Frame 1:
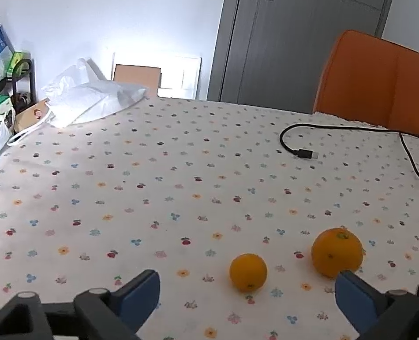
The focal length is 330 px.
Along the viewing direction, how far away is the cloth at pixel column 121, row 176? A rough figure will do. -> 306 mm
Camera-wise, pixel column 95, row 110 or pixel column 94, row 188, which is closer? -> pixel column 94, row 188
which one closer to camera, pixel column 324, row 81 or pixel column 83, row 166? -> pixel column 83, row 166
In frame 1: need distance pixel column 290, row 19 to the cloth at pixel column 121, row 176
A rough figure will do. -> 1524 mm
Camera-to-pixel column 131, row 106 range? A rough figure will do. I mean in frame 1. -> 454 mm
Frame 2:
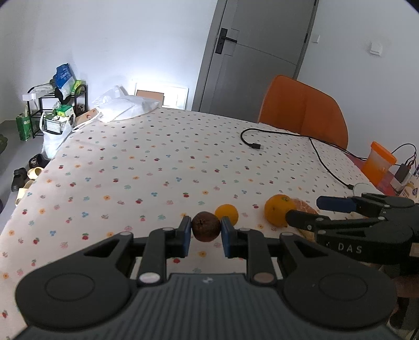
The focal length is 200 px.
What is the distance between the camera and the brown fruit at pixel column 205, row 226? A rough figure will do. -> 132 mm
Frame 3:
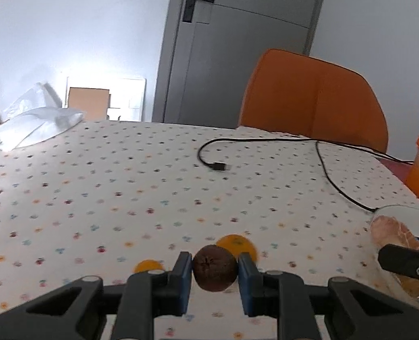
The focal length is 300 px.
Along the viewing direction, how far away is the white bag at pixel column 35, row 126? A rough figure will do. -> 372 mm
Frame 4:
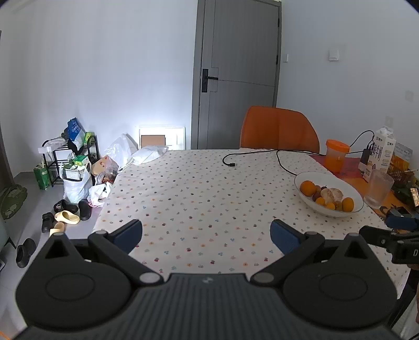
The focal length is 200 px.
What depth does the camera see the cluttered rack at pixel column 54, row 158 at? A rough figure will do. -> 1632 mm
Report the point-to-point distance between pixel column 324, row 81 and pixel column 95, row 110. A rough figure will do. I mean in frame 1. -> 477 mm
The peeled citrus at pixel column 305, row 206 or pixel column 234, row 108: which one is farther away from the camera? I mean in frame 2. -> pixel column 234, row 108
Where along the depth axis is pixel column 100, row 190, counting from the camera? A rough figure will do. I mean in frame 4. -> 1511 mm
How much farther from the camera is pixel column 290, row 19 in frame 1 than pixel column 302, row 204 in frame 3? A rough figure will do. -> 1157 mm
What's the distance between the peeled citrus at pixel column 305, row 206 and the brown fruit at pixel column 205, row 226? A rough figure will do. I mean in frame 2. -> 162 mm
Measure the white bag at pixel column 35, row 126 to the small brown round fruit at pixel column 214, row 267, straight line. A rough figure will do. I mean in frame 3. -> 364 mm
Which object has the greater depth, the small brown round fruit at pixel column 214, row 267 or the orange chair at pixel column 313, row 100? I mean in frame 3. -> the orange chair
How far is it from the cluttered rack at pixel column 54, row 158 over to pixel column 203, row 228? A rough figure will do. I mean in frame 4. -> 2107 mm
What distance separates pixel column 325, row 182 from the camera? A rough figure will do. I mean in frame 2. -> 341 mm
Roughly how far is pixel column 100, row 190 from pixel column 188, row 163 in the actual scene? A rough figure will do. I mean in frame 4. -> 1257 mm
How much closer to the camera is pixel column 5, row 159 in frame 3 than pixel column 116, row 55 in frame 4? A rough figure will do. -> 1105 mm
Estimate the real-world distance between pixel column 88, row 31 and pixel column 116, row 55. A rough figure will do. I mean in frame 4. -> 452 mm
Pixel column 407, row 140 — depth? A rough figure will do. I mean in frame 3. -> 991 mm
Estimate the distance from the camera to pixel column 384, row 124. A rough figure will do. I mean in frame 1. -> 743 mm
